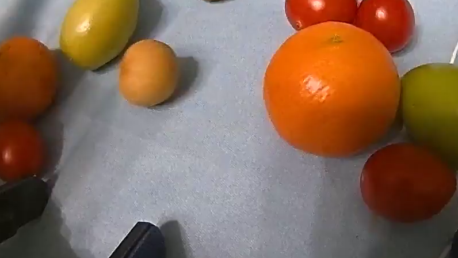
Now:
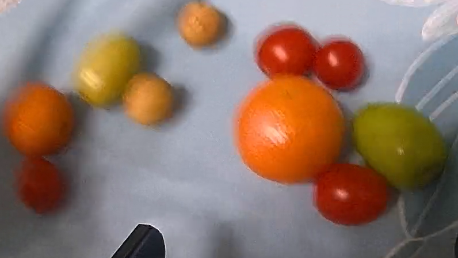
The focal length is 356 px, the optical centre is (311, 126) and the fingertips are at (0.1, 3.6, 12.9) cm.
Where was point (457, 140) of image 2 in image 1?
out of view
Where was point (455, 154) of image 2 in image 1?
out of view
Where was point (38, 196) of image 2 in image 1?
[15, 168]
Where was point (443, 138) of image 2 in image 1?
out of view
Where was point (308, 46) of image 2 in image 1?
out of view
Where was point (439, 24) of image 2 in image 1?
out of view
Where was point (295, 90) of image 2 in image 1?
[344, 34]
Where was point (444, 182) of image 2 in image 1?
out of view
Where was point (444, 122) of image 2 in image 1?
out of view
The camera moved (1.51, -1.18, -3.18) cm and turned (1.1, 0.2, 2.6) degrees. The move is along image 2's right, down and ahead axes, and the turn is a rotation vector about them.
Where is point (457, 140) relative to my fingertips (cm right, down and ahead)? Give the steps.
Match in image 1: out of view, so can't triangulate
Estimated depth: about 14.3 cm
Right of the camera: about 6.3 cm
Down from the camera: about 0.6 cm
From the fingertips = (right, down, depth) - fingertips = (6.3, 0.6, 14.3) - (0.1, 3.6, 12.9) = (6.2, -3.0, 1.4) cm
Would closing now pinch that exact spot? no
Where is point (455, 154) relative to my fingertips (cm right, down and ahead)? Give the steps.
Match in image 1: out of view, so can't triangulate
Estimated depth: about 14.1 cm
Right of the camera: about 6.1 cm
Down from the camera: about 1.2 cm
From the fingertips = (right, down, depth) - fingertips = (6.1, 1.2, 14.1) - (0.1, 3.6, 12.9) = (6.0, -2.4, 1.2) cm
Would closing now pinch that exact spot? no
